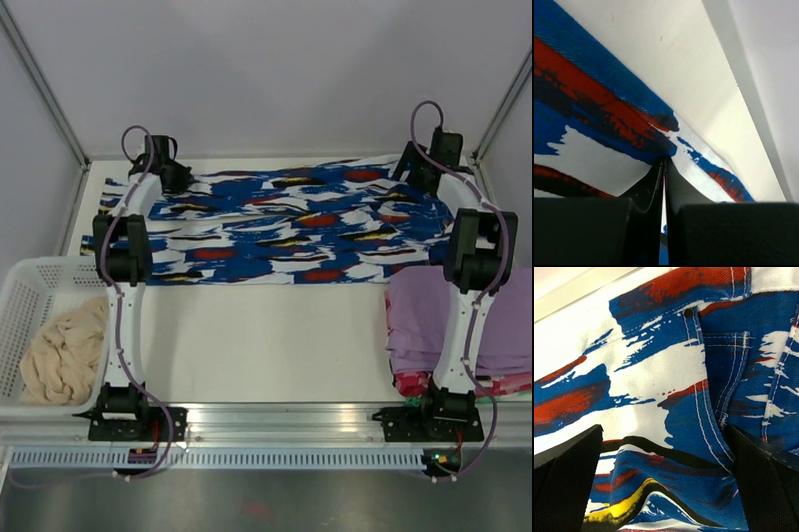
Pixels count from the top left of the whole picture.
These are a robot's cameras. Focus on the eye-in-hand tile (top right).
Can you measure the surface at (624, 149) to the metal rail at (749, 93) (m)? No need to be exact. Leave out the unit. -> 0.14
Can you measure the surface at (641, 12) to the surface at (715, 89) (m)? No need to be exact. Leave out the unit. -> 0.08
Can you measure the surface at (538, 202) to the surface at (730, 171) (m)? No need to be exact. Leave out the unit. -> 0.20
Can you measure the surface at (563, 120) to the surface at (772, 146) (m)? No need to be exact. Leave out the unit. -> 0.27
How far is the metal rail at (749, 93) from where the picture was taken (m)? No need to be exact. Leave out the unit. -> 0.20
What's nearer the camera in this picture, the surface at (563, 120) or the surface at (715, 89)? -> surface at (563, 120)
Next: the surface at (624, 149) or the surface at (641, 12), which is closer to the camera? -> surface at (641, 12)
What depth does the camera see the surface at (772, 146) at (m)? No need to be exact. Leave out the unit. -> 0.29
